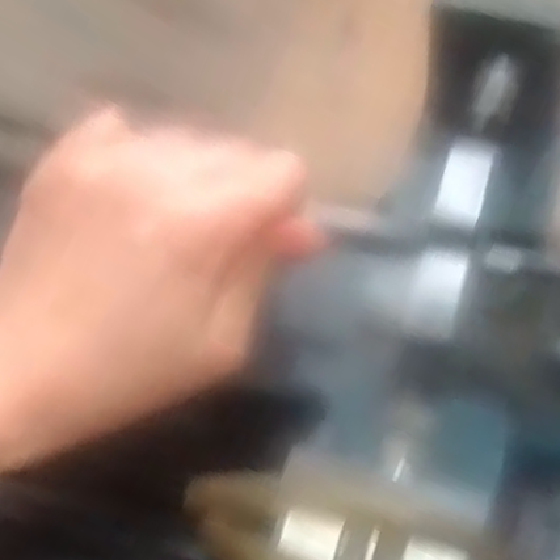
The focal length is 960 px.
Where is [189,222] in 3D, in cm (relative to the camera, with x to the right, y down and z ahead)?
(-2.7, -1.7, 29.0)

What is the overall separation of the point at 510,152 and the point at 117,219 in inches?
5.67

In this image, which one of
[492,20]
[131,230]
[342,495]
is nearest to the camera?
[342,495]

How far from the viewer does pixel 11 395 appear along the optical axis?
279 mm

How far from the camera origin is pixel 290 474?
0.824ft

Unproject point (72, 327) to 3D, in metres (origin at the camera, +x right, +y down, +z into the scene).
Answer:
(-0.060, 0.014, 0.283)

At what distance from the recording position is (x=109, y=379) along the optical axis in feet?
0.944

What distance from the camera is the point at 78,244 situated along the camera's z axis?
292 millimetres

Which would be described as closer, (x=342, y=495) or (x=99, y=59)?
(x=342, y=495)

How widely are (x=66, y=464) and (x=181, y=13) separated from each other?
0.301m

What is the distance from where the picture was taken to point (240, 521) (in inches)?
9.92

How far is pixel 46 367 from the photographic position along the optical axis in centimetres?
28.1

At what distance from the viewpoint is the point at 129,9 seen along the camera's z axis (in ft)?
1.883

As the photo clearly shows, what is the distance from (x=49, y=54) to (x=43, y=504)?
0.332 meters

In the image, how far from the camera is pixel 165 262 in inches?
11.34

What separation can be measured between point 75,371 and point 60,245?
0.129 feet

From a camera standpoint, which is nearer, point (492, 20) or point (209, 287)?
point (209, 287)

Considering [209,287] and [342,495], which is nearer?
[342,495]

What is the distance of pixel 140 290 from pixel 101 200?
3.1 cm

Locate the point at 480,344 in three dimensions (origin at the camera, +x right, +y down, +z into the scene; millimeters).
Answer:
(70, 23, 330)

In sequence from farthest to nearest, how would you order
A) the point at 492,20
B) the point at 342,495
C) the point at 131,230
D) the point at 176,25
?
1. the point at 176,25
2. the point at 492,20
3. the point at 131,230
4. the point at 342,495

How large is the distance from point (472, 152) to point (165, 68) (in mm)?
295

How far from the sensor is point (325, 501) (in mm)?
249
